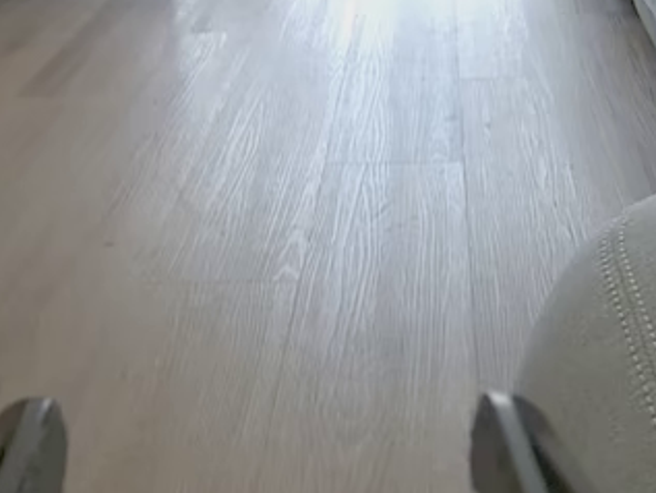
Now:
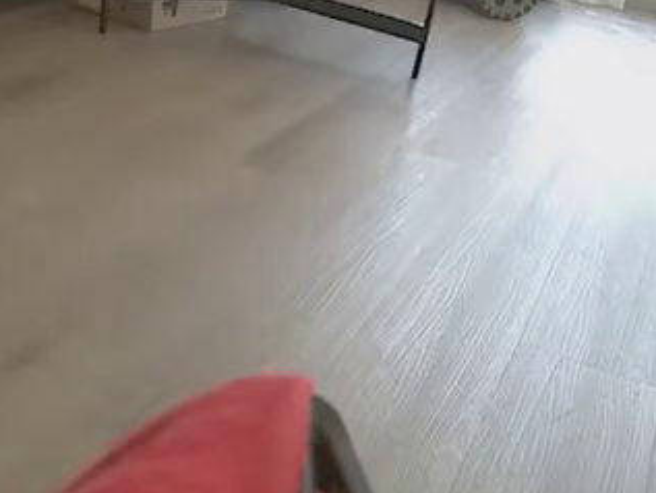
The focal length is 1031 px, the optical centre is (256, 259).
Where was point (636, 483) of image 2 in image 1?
[459, 237]
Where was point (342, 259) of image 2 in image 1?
[149, 146]
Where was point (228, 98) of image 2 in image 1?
[0, 42]
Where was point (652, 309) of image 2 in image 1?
[441, 94]
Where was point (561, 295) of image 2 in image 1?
[357, 109]
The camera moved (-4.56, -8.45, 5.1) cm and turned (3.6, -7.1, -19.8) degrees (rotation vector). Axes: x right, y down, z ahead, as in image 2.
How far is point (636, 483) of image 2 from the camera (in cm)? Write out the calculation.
Same point in image 1: (459, 237)
Lens distortion: small
Corrected for the turn = (459, 237) rotated by (-3.6, 7.1, 19.8) degrees = (578, 396)
Shift in y = 396 - 483 = -87 px
Pixels from centre = 396 - 259 = 137 px
Depth = (focal length × move down - pixels from centre × move ahead) / shift = (1031 × (-8.45) - 137 × 5.1) / (-87) = (-8711.95 - 698.7) / (-87) = -9410.65 / (-87) = 108.2 cm
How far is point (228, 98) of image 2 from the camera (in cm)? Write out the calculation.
Same point in image 1: (0, 42)
Lens distortion: small
Corrected for the turn = (0, 42) rotated by (-3.6, 7.1, 19.8) degrees = (206, 61)
Shift in y = 61 - 98 = -37 px
Pixels from centre = 61 - 259 = -198 px
Depth = (focal length × move down - pixels from centre × move ahead) / shift = (1031 × (-8.45) - (-198) × 5.1) / (-37) = (-8711.95 - (-1009.8)) / (-37) = -7702.15 / (-37) = 208.2 cm
